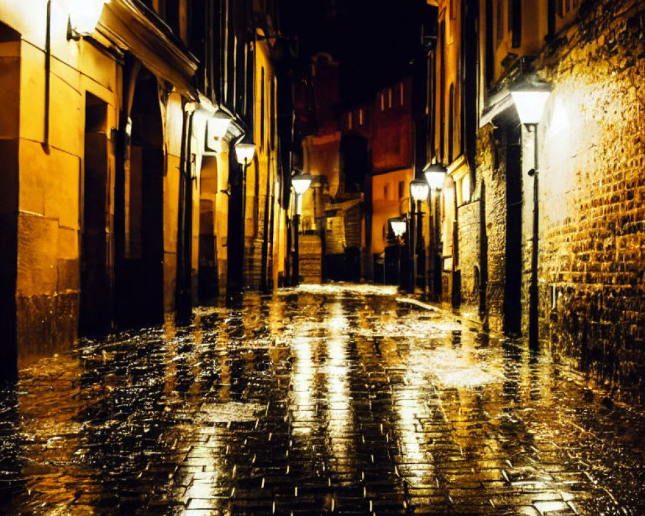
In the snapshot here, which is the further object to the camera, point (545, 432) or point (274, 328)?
point (274, 328)

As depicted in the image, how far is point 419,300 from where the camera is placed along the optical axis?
863 inches

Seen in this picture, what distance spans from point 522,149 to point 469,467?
8414 millimetres

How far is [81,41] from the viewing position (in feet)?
29.8

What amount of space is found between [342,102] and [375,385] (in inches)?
2128

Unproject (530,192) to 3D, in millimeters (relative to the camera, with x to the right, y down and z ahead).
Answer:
(3509, -1104, 10602)

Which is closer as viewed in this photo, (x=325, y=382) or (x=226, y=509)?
(x=226, y=509)

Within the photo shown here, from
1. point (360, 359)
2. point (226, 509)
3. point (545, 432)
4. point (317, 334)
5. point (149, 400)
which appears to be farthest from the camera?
point (317, 334)

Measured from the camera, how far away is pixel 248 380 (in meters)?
6.64

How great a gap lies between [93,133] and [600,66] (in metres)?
7.57

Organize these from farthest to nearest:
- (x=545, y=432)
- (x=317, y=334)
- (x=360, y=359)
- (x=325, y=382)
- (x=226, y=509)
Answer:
1. (x=317, y=334)
2. (x=360, y=359)
3. (x=325, y=382)
4. (x=545, y=432)
5. (x=226, y=509)

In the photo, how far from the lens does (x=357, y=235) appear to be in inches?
2151

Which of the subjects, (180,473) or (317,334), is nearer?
(180,473)

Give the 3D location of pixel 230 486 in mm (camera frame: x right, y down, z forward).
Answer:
(-516, 1281, 3529)

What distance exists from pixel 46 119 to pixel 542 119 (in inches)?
281

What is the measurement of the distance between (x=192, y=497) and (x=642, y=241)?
4990 millimetres

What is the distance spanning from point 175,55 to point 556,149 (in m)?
8.42

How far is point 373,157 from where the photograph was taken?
176ft

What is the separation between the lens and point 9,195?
6898 millimetres

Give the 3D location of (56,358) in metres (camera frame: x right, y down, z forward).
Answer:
(-3.22, 1.22, 7.61)

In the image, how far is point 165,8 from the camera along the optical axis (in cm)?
1415

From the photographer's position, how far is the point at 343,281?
5225 centimetres

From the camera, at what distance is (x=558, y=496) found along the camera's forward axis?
338 centimetres
